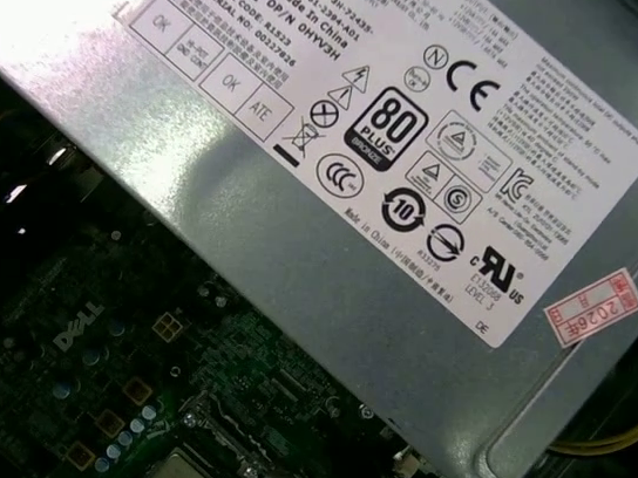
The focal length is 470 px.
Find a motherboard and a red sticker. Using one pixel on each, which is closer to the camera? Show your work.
Motherboard: at (130, 396), depth ≈ 20.1 cm
Red sticker: at (608, 300), depth ≈ 7.3 cm
Comparison: 7.3 < 20.1
Closer: red sticker
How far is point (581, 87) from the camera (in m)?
0.075
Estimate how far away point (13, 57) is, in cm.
7.2
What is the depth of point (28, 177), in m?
0.175
